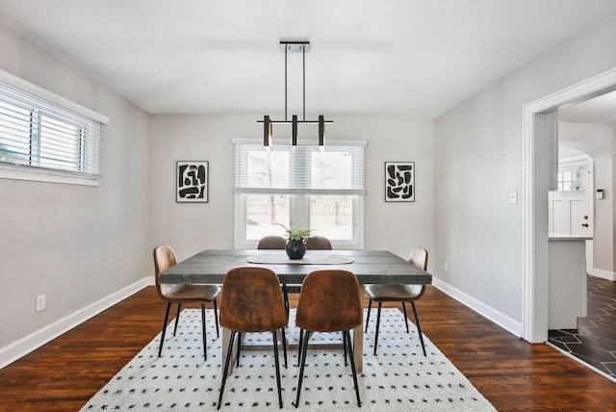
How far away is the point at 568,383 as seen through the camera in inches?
81.3

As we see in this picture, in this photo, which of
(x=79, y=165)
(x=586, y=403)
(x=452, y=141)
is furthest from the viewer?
(x=452, y=141)

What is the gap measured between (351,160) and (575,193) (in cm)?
433

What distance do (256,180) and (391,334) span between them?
8.87 ft

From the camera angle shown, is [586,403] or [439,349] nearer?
[586,403]

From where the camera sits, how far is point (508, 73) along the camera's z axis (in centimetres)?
301

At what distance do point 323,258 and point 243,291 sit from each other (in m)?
0.93

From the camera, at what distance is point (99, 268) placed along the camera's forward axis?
11.1 ft

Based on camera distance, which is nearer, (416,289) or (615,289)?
(416,289)

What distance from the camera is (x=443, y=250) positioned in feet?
14.4

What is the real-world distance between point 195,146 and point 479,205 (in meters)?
3.80

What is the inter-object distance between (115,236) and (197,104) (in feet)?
6.31

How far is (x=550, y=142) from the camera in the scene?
2.87 meters

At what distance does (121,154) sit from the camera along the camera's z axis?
3795mm

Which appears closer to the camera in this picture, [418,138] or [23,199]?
[23,199]

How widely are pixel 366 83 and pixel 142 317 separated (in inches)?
135

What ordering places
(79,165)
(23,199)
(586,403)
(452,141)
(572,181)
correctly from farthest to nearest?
1. (572,181)
2. (452,141)
3. (79,165)
4. (23,199)
5. (586,403)

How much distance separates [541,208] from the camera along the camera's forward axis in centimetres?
270

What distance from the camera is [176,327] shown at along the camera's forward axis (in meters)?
2.75

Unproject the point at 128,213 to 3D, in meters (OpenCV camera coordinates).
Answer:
(-2.29, 0.09, 3.94)

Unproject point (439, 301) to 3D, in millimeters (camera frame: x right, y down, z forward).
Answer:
(1634, 1191, 3838)

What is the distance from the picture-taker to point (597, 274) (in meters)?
5.02

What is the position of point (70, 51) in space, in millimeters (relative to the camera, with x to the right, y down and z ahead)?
(-2069, -1347, 2691)
